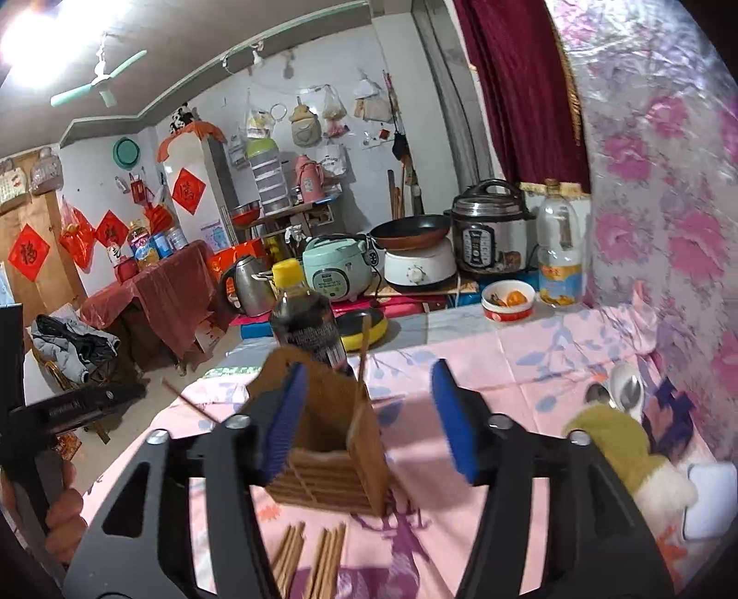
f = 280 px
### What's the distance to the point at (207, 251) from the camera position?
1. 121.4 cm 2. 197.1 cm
2. 197.1 cm

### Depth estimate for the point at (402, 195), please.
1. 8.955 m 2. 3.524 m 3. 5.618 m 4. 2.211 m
4. 2.211 m

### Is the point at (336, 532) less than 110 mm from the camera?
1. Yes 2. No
2. No

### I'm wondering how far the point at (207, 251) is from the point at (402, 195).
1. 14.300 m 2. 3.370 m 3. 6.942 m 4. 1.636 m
4. 1.636 m

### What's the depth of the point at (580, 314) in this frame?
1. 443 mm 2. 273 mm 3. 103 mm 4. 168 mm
1. 443 mm

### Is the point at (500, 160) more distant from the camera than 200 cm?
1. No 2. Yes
1. No

